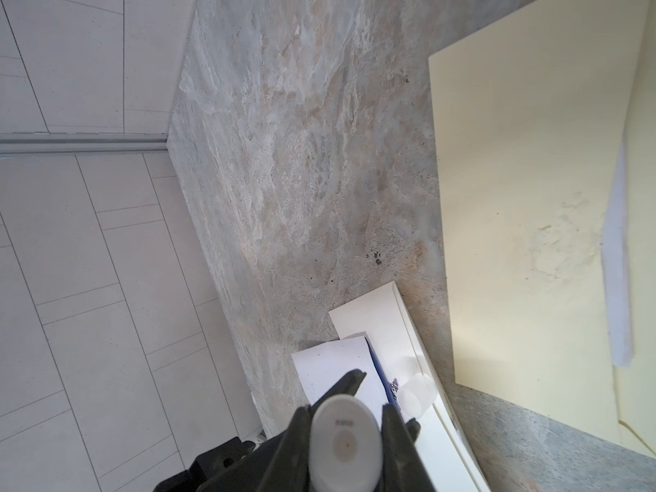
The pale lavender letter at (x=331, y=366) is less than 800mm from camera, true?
Yes

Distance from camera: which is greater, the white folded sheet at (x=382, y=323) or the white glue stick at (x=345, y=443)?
Out of the white folded sheet at (x=382, y=323) and the white glue stick at (x=345, y=443), the one further from the camera is the white folded sheet.

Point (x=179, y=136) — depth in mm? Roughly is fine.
Point (x=179, y=136) has a depth from the camera of 592mm.

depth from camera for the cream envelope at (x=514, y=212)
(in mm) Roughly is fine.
In camera coordinates, the cream envelope at (x=514, y=212) has a depth of 158mm.

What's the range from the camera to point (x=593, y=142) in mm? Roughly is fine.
Point (x=593, y=142) sits 129mm from the camera.

